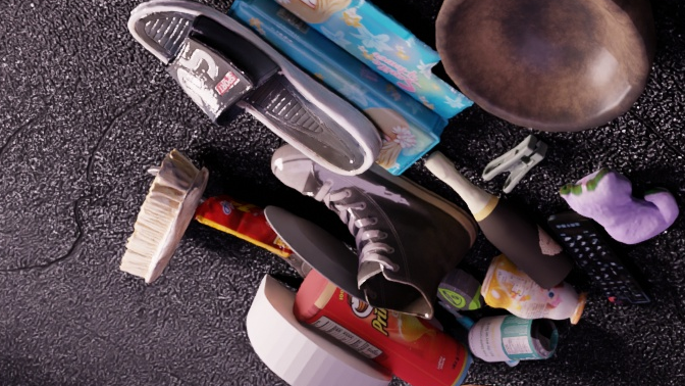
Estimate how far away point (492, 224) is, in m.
0.926
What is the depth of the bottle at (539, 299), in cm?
101.4
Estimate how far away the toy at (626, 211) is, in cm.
86.7
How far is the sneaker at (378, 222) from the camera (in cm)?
99.0
